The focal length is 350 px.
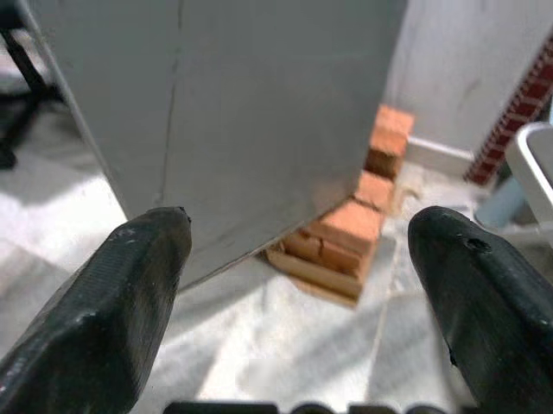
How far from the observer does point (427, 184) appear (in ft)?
3.247

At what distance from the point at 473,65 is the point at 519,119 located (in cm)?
18.0

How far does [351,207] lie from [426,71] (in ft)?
1.476

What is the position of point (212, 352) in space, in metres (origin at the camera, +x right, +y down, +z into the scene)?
(-0.136, 0.300, 0.728)

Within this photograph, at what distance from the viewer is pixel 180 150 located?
40.0 centimetres

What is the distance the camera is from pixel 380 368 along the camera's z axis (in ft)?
2.327

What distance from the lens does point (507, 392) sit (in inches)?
2.49

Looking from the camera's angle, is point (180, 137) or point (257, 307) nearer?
point (180, 137)

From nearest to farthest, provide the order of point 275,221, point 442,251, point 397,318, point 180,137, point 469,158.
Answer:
point 442,251, point 180,137, point 275,221, point 397,318, point 469,158

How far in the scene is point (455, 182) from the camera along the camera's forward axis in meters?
0.996

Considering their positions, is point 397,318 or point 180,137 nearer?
point 180,137

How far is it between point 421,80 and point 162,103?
78.9 cm

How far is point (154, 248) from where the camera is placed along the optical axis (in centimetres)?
7.3

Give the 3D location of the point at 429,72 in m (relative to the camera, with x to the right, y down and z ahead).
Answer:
(0.389, -0.350, 0.900)

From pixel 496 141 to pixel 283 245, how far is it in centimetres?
63.7

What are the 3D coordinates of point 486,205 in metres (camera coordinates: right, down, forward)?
(0.558, -0.006, 0.934)

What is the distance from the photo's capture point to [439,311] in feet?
0.283

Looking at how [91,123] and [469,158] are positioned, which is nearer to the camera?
[91,123]

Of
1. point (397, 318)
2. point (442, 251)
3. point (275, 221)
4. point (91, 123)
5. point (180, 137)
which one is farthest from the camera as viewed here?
point (397, 318)

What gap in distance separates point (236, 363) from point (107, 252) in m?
0.716

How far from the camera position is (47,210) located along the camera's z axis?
0.942m

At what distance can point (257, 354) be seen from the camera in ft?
2.376

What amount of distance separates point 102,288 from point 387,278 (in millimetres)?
836
